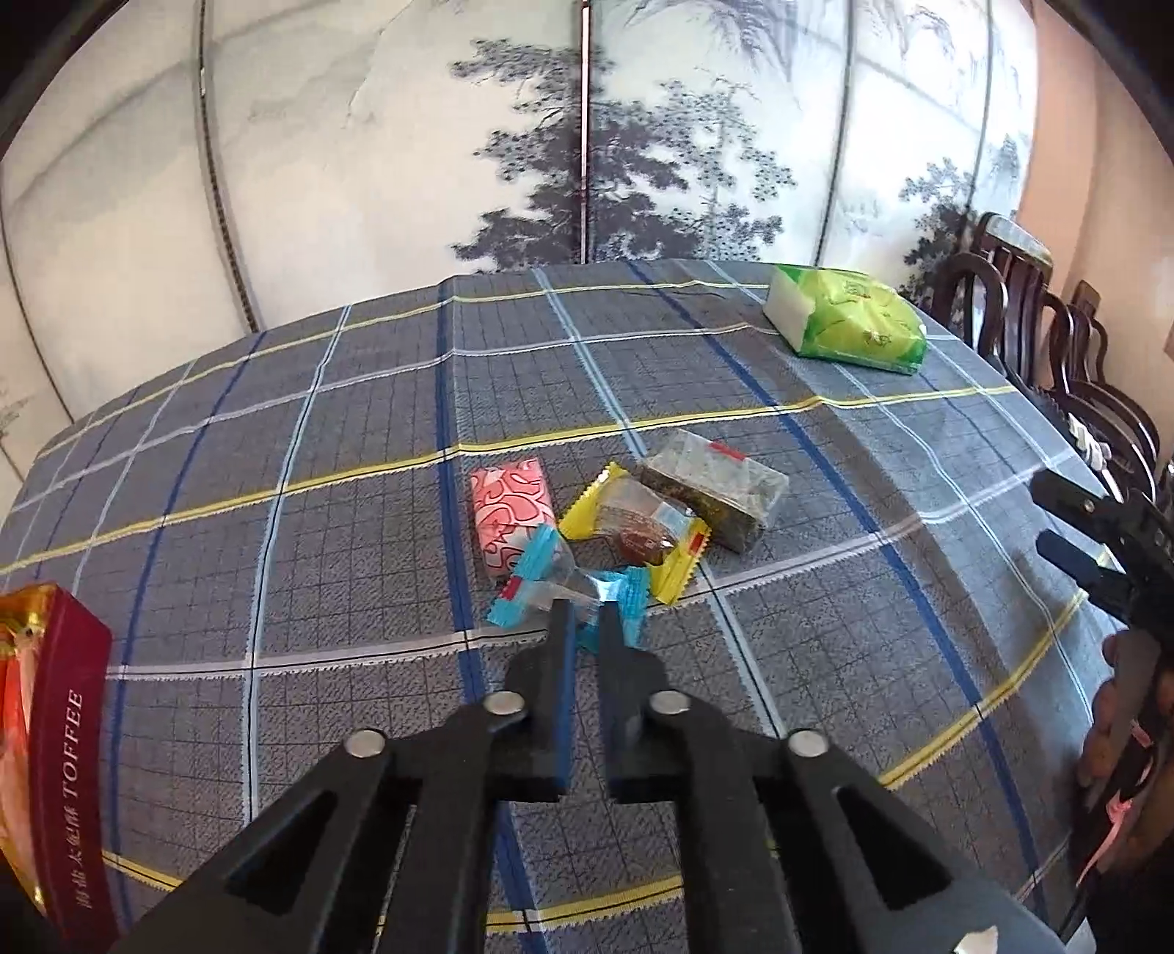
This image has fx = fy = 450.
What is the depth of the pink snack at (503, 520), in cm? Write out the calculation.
Real span ≈ 3.4 cm
Opposite edges: (473, 527), (553, 511)
Apparent span = √((553 − 473)² + (527 − 511)²) = 82 px
Depth = focal length × real span / apparent span = 450 × 3.4 / 82 = 18.7 cm
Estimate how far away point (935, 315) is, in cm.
80.7
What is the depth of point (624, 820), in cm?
12.3
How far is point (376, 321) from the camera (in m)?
0.370
